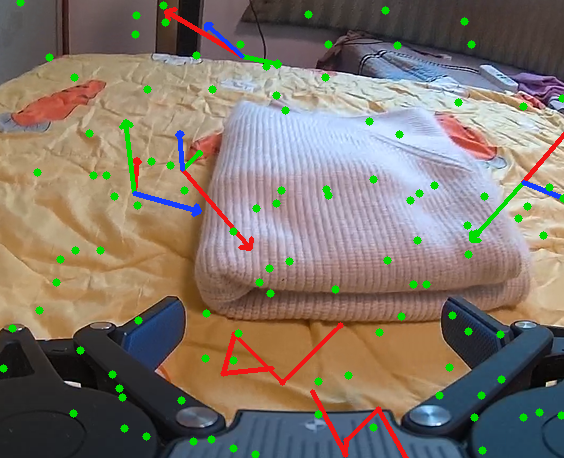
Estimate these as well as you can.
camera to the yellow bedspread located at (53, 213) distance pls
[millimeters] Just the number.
285
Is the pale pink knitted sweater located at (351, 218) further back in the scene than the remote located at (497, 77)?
no
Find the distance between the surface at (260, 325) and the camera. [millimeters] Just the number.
230
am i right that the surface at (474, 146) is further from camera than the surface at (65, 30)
no
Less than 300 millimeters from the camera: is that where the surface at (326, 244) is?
yes
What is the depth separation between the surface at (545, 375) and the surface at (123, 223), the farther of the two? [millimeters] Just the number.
208
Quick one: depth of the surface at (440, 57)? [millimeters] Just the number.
1337
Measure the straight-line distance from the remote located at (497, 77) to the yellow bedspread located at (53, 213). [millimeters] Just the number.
1311
